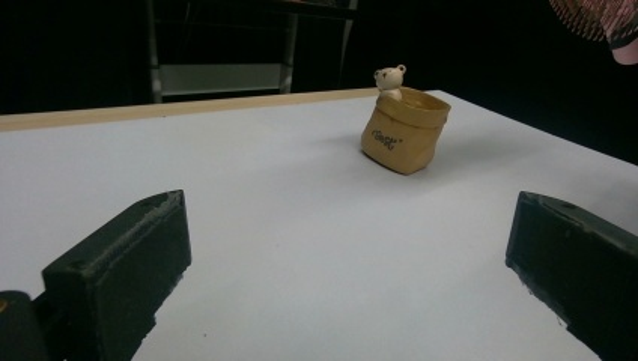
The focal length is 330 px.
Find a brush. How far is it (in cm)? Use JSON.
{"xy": [598, 20], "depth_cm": 27.0}
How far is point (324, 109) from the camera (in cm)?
51.3
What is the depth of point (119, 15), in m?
1.17
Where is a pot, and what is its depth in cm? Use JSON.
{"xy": [405, 131], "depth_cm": 33.8}
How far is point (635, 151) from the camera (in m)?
1.07
